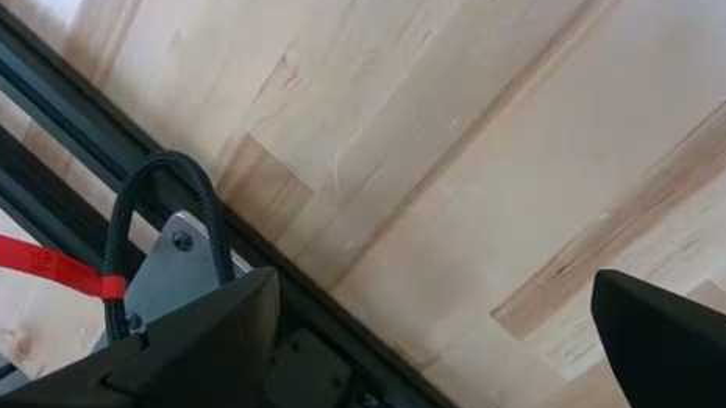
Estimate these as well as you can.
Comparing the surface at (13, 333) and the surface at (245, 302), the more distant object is the surface at (13, 333).
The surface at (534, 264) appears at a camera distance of 7.8 in.
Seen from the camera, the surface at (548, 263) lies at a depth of 7.7 in.
